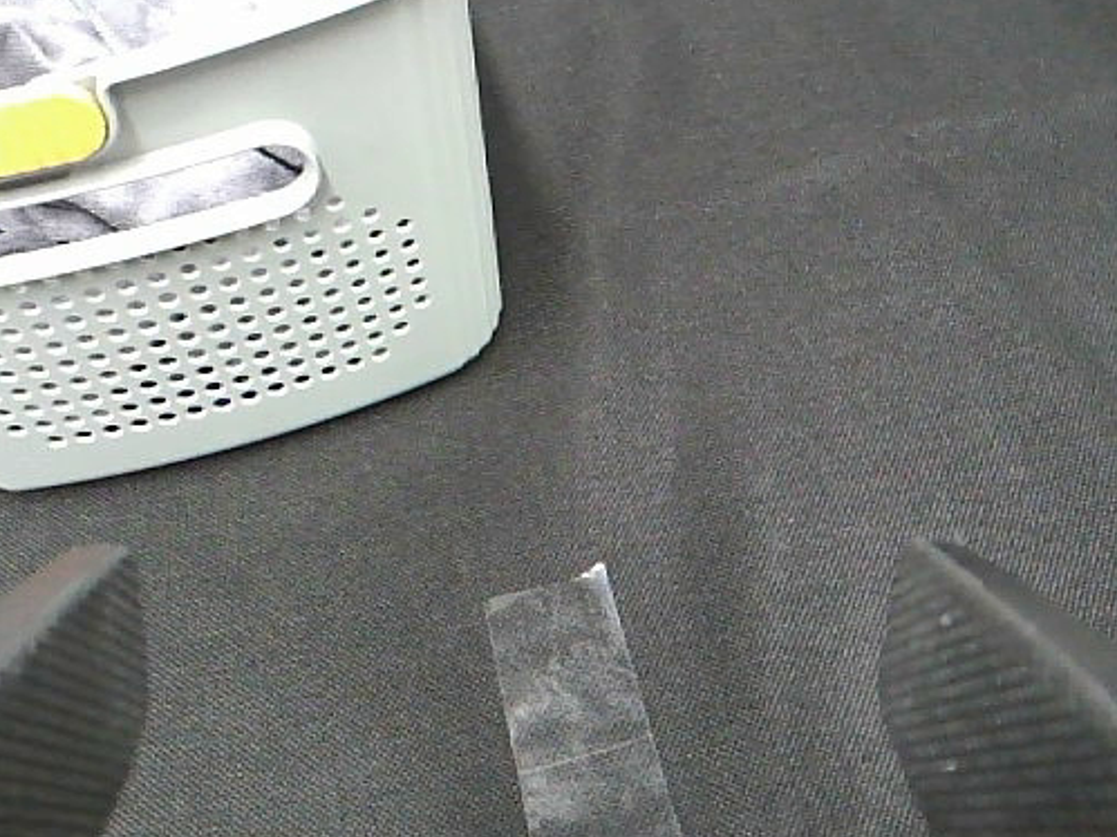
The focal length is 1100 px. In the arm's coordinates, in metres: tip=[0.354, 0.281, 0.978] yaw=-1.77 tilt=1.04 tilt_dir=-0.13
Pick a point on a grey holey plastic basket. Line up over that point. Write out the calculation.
Grey holey plastic basket: pixel (251, 359)
Going straight down, the gripper lands: below the picture
Offset right in the picture ≈ -0.113 m
Offset up in the picture ≈ 0.191 m
Picture right, in the arm's axes = (cos(yaw), sin(yaw)) = (cos(-1.77), sin(-1.77)) = (-0.198, -0.980)
Picture up, in the arm's axes = (-sin(yaw), cos(yaw)) = (0.980, -0.198)
Move = offset right × picture right + offset up × picture up = -0.113 × (-0.198, -0.980) + 0.191 × (0.980, -0.198) = (0.210, 0.073) m
Target = tip + move = (0.354, 0.281) + (0.210, 0.073) = (0.564, 0.354) m
Distance to move = √(0.210² + 0.073²) = 0.222 m
Already lined up (within 0.02 m)? 0.222 ≥ 0.02, so no
